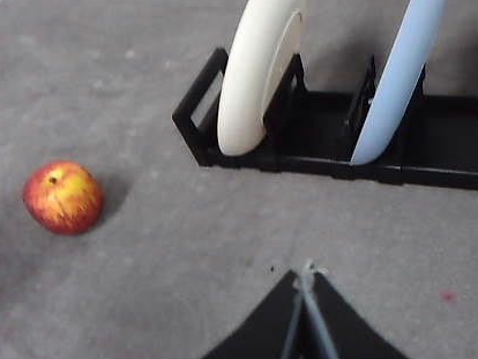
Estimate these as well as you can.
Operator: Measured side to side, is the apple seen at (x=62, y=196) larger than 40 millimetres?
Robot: Yep.
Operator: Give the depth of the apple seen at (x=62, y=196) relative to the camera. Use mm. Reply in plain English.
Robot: 522 millimetres from the camera.
